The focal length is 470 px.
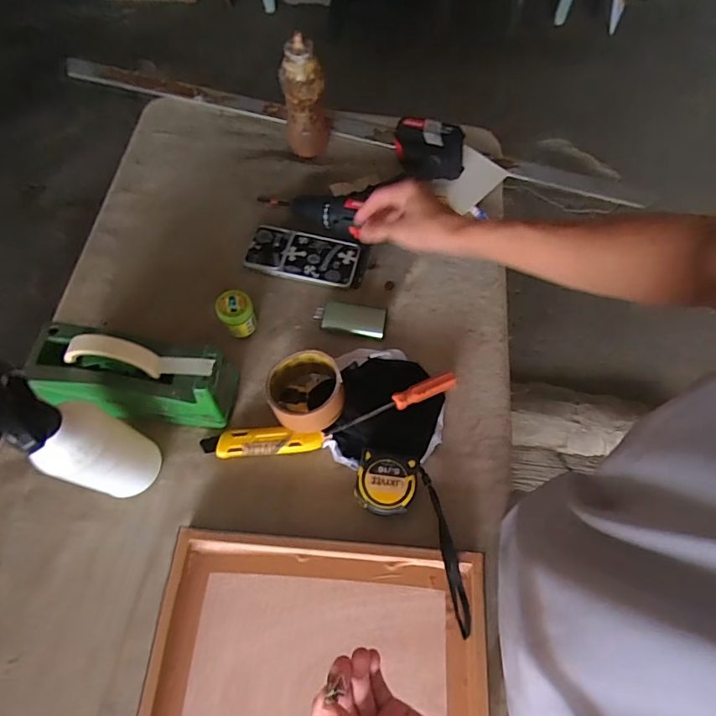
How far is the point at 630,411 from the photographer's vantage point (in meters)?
1.362

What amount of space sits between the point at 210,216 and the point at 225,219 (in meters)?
0.023

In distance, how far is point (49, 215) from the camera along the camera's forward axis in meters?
1.693

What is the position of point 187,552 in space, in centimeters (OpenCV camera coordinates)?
(-18.0, 20.5, 49.4)

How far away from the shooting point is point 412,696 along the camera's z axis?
1.469 feet

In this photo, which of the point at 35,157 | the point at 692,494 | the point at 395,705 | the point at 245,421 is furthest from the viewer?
the point at 35,157

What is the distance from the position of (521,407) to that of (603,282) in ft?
3.257

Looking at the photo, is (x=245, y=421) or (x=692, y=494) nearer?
(x=692, y=494)

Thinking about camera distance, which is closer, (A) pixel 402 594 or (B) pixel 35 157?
(A) pixel 402 594

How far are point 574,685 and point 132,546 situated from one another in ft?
1.432

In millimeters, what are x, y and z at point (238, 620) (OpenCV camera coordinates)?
(-122, 267, 477)

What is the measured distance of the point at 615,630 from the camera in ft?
0.891

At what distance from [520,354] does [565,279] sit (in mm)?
1062

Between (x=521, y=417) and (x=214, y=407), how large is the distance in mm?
1049

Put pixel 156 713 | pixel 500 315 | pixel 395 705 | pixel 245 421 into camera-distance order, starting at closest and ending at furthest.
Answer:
1. pixel 395 705
2. pixel 156 713
3. pixel 245 421
4. pixel 500 315

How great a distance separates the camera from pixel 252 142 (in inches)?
30.36

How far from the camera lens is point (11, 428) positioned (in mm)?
339

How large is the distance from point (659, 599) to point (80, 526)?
541mm

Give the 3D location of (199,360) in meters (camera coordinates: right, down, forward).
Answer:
(-0.171, 0.003, 0.509)

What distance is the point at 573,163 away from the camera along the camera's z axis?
1.864 metres

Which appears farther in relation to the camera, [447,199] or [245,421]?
[447,199]

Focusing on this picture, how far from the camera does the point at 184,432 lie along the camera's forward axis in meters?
0.569

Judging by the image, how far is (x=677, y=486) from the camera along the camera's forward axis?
10.06 inches
